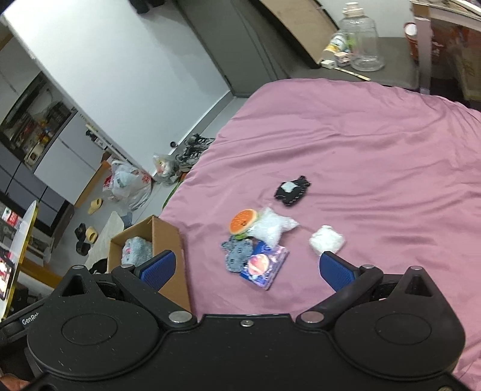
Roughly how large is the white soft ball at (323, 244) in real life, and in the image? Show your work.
Real size ≈ 4.0 cm
Opposite edges: (317, 253), (335, 230)
Size in the image = √((335 - 317)² + (253 - 230)²) = 29 px
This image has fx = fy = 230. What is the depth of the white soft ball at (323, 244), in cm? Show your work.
Depth = focal length × real size / size in the image = 230 × 4.0 / 29 = 31.7 cm
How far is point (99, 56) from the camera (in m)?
0.878
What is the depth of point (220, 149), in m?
0.562
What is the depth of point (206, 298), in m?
0.370
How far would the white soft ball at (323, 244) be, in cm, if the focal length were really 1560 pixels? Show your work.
Depth = focal length × real size / size in the image = 1560 × 4.0 / 29 = 215.2 cm
